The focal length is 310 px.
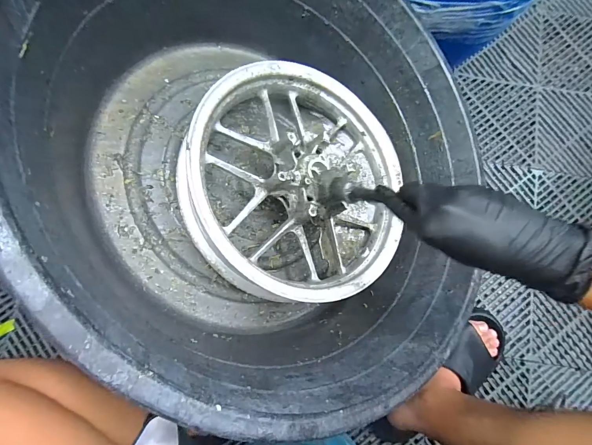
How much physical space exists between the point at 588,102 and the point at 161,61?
36.73 inches

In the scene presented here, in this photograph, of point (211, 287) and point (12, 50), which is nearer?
point (12, 50)

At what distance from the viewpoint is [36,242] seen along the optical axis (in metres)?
0.23

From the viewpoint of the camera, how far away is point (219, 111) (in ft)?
1.51

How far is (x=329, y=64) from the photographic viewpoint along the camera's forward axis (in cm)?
60.1

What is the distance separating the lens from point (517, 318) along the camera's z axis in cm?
65.1

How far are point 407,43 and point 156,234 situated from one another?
1.674 feet

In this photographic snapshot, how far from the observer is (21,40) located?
26.2 centimetres

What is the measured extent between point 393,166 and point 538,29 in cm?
55.1

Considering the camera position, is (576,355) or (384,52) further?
(576,355)

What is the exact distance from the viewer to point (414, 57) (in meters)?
0.55

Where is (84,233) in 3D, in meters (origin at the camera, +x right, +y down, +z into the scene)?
(-0.237, 0.012, 0.353)

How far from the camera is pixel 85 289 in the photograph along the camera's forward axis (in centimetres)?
25.8

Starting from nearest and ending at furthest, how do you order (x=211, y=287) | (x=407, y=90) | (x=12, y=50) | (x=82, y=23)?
(x=12, y=50) < (x=82, y=23) < (x=211, y=287) < (x=407, y=90)

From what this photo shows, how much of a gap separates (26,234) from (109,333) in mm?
90

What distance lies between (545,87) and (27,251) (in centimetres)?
98.7

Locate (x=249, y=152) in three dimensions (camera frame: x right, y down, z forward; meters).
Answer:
(-0.082, -0.123, 0.552)

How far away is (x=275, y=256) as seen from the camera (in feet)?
1.72

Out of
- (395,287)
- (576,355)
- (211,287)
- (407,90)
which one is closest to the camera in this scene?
(211,287)

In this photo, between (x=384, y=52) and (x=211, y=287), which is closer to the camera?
(x=211, y=287)

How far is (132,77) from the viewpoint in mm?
468

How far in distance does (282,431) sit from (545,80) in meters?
0.92

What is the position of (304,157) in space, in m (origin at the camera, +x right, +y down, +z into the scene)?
(0.014, -0.101, 0.491)
